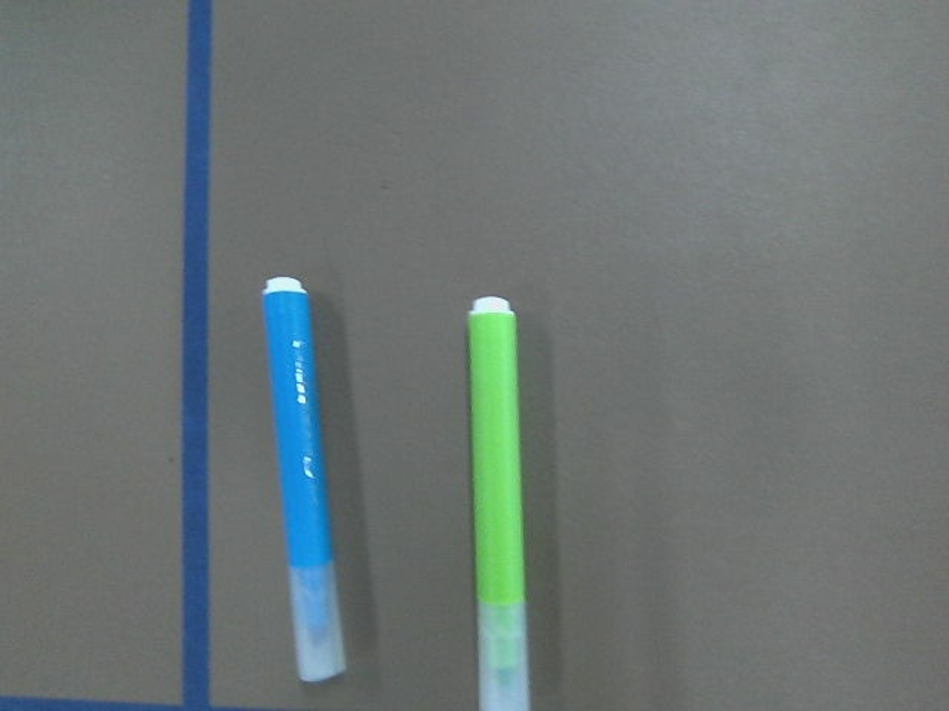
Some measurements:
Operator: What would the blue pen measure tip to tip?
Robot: 13.6 cm
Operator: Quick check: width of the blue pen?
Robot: 1.4 cm
